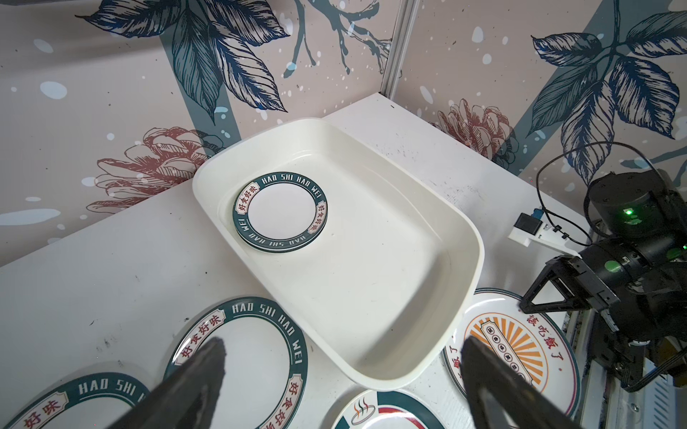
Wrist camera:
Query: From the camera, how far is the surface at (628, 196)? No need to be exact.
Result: about 30 cm
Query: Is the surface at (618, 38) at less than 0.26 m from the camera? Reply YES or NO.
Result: NO
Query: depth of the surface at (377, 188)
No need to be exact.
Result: about 54 cm
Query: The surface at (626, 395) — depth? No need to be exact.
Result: about 38 cm
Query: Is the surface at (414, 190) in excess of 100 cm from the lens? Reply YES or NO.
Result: NO
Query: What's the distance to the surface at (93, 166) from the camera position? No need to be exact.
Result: about 41 cm
